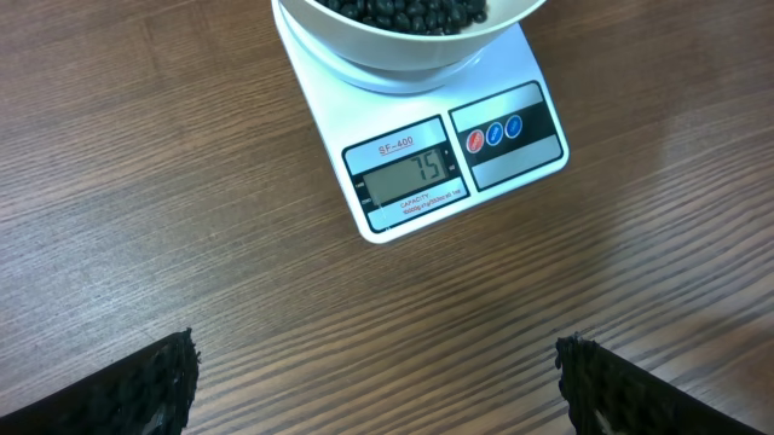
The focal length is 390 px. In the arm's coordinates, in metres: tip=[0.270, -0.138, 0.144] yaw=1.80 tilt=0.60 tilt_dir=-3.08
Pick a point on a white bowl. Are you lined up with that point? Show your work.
White bowl: pixel (388, 50)
Going straight down, the gripper lands at: (358, 305)
Offset right in the picture ≈ 0.007 m
Offset up in the picture ≈ 0.119 m
Picture right, in the arm's axes = (cos(yaw), sin(yaw)) = (cos(1.80), sin(1.80)) = (-0.227, 0.974)
Picture up, in the arm's axes = (-sin(yaw), cos(yaw)) = (-0.974, -0.227)
Move = offset right × picture right + offset up × picture up = 0.007 × (-0.227, 0.974) + 0.119 × (-0.974, -0.227) = (-0.117, -0.020) m
New position = tip + move = (0.270, -0.138) + (-0.117, -0.020) = (0.153, -0.158) m
Length of the move = √((-0.117)² + (-0.020)²) = 0.119 m
Lined up (within 0.02 m)? 0.119 ≥ 0.02, so no
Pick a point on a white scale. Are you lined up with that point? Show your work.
White scale: pixel (442, 138)
Going straight down, the gripper lands at: (358, 305)
Offset right in the picture ≈ 0.049 m
Offset up in the picture ≈ 0.105 m
Picture right, in the arm's axes = (cos(yaw), sin(yaw)) = (cos(1.80), sin(1.80)) = (-0.227, 0.974)
Picture up, in the arm's axes = (-sin(yaw), cos(yaw)) = (-0.974, -0.227)
Move = offset right × picture right + offset up × picture up = 0.049 × (-0.227, 0.974) + 0.105 × (-0.974, -0.227) = (-0.113, 0.024) m
New position = tip + move = (0.270, -0.138) + (-0.113, 0.024) = (0.157, -0.114) m
Length of the move = √((-0.113)² + 0.024²) = 0.116 m
Lined up (within 0.02 m)? 0.116 ≥ 0.02, so no
